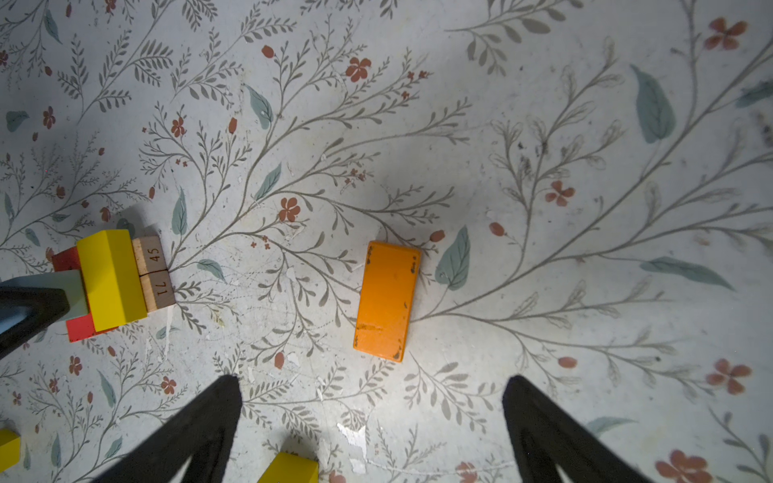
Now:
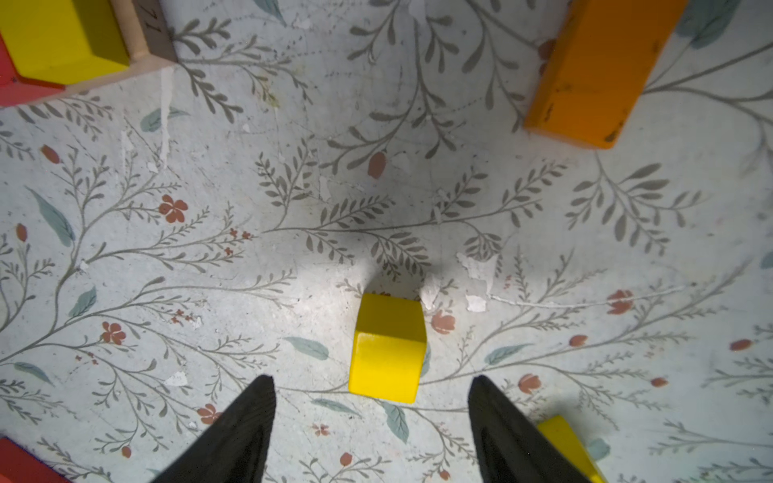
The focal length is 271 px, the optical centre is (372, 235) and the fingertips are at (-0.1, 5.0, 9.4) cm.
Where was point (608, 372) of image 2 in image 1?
out of view
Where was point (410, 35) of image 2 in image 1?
[288, 287]
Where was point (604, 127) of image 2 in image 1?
[391, 350]
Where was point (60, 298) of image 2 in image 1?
[102, 443]
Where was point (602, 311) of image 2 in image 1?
[455, 480]
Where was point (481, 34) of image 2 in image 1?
[326, 286]
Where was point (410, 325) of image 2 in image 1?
[305, 478]
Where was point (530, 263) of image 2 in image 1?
[389, 435]
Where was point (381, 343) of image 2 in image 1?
out of view
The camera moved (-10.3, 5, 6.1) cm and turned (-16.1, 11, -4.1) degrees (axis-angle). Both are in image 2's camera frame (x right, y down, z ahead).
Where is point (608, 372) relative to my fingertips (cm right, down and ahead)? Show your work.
Same point in image 1: out of view, so can't triangulate
Estimated depth ≈ 13.7 cm
Right of the camera ≈ 11.9 cm
Down from the camera ≈ 6.5 cm
From the fingertips = (right, down, depth) − fingertips = (11.9, 6.5, 13.7) − (-0.1, 5.0, 9.4) = (12.0, 1.5, 4.3) cm
If I closed now, would that point be between the fingertips? no
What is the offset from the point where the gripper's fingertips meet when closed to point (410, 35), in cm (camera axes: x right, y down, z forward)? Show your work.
Same point in image 1: (288, 287)
Lens distortion: small
With the camera's turn undone = (288, 287) rotated by (16.1, -11, 4.1) degrees = (227, 203)
Parallax in x = 227 − 410 = -183 px
Pixels from centre = 227 − 372 = -145 px
Depth = (focal length × move right − pixels from centre × move ahead) / parallax = (271 × (-10.3) − (-145) × 6.1) / (-183) = (-2791.3 − (-884.5)) / (-183) = -1906.8 / (-183) = 10.4 cm
Right of the camera ≈ 1.4 cm
Down from the camera ≈ -7.2 cm
From the fingertips = (right, down, depth) − fingertips = (1.4, -7.2, 10.4) − (-0.1, 5.0, 9.4) = (1.5, -12.2, 1.0) cm
If I closed now, would that point be between the fingertips? no
